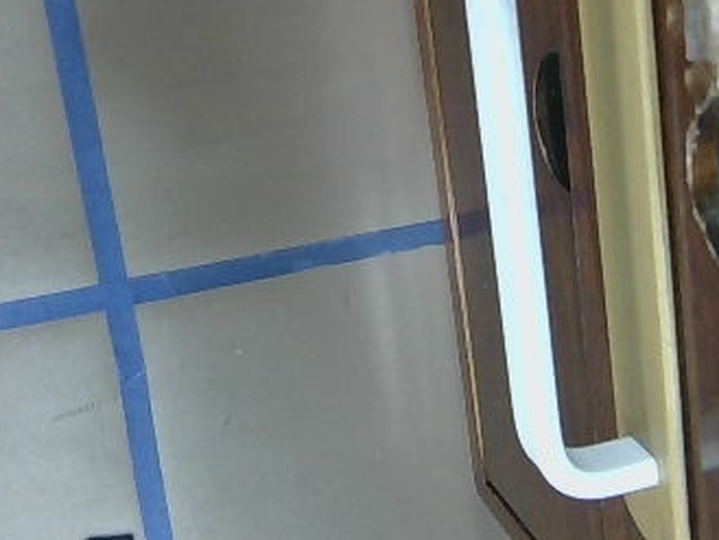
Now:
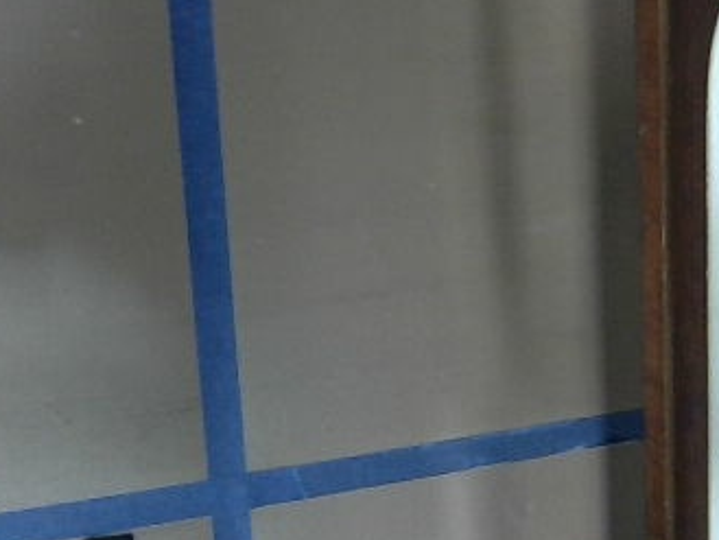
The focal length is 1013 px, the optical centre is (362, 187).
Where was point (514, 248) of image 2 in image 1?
[314, 102]
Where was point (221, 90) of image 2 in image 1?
out of view
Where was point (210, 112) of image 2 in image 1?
[71, 14]
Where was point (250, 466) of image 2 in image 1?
[130, 273]
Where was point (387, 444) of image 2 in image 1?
[233, 254]
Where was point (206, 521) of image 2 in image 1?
[101, 314]
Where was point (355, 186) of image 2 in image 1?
[185, 63]
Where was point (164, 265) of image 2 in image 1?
[50, 127]
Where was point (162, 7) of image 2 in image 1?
out of view
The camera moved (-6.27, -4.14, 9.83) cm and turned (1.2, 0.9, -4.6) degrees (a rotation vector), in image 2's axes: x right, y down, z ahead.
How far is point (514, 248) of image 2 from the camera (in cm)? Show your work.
Match in image 1: (314, 102)
Lens distortion: small
Without the rotation = (314, 102) rotated by (-1.2, -0.9, 4.6) degrees = (304, 119)
Shift in x = 304 - 514 = -210 px
Pixels from centre = 304 - 362 = -58 px
Depth = (focal length × move right - pixels from centre × move ahead) / shift = (1013 × (-6.27) - (-58) × 9.83) / (-210) = (-6351.51 - (-570.14)) / (-210) = -5781.37 / (-210) = 27.5 cm
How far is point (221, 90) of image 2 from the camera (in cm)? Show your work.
Match in image 1: out of view, so can't triangulate
Estimated depth ≈ 24.4 cm
